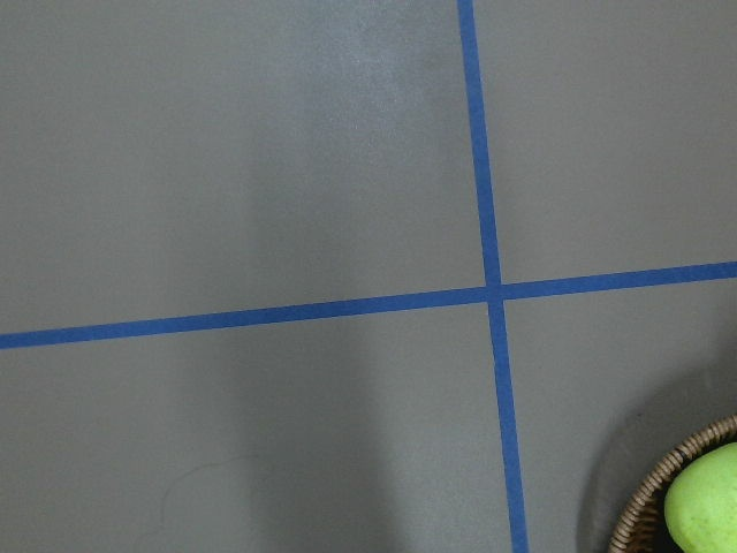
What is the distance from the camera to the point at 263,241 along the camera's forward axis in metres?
0.352

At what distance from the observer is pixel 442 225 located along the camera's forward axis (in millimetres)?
345

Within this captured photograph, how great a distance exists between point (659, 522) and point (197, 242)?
0.335 m

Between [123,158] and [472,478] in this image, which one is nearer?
[472,478]

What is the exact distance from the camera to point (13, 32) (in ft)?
1.211

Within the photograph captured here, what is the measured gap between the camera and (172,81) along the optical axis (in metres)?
0.360

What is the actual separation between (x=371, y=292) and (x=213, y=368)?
0.116 meters

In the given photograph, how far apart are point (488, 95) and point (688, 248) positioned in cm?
15.9

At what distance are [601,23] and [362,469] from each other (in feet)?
1.072

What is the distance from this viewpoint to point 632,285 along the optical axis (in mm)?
336

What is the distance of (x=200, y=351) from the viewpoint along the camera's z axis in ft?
1.155

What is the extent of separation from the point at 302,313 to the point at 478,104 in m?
0.179

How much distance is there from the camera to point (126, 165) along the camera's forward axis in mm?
360

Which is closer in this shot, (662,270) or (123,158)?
(662,270)

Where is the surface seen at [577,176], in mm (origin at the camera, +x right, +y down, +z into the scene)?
(134, -63, 340)

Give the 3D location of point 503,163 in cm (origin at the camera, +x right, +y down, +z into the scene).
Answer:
(8.7, -7.2, 34.3)

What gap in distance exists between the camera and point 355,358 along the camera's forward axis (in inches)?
13.60

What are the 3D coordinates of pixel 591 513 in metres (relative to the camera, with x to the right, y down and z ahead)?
(0.139, 0.150, 0.332)

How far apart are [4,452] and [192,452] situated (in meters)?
0.132

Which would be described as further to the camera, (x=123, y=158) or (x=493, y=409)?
(x=123, y=158)

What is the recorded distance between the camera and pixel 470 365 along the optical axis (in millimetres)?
340
